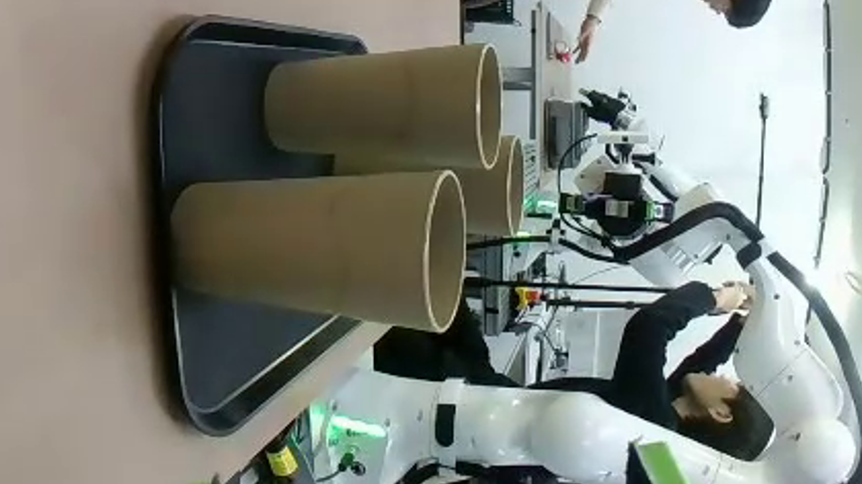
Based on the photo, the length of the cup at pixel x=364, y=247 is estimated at 0.168 metres.
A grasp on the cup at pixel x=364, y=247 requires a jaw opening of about 0.070 metres.
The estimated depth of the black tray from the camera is 0.479 metres.
